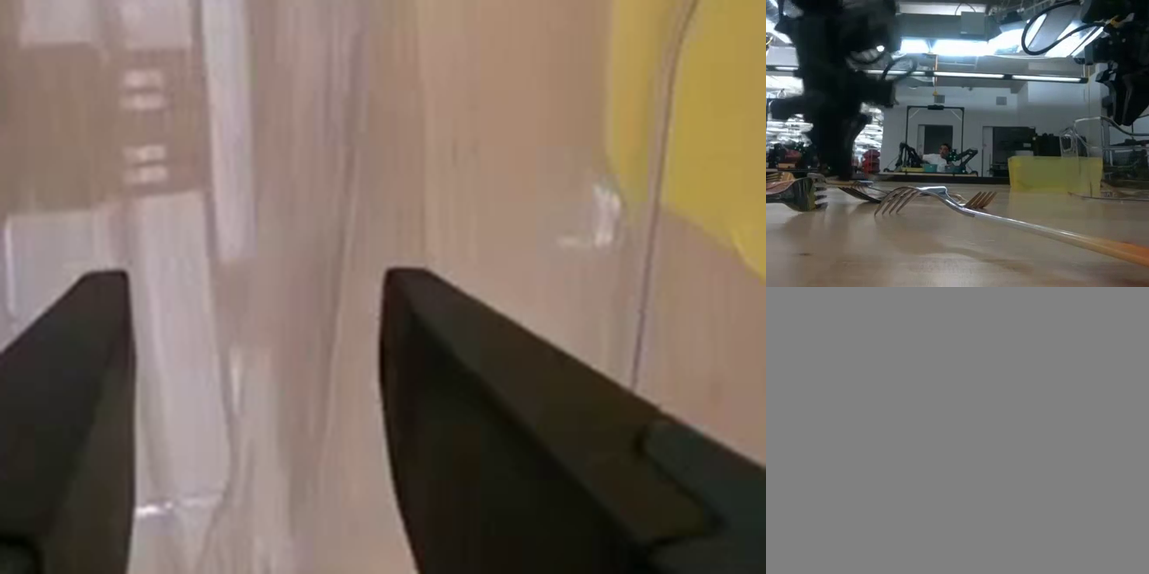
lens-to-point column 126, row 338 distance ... 0.092 m.
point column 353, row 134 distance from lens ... 0.231 m.
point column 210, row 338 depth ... 0.229 m.
